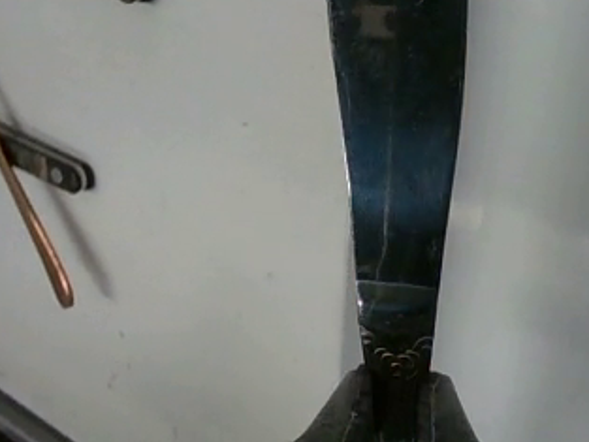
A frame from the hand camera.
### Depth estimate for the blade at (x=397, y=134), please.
0.110 meters

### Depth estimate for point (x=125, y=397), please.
0.348 meters

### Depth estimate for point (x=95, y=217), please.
0.316 meters

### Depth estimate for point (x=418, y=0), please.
0.101 meters

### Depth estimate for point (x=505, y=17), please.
0.169 meters

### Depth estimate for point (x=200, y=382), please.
0.304 meters

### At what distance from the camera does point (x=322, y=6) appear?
0.208 meters

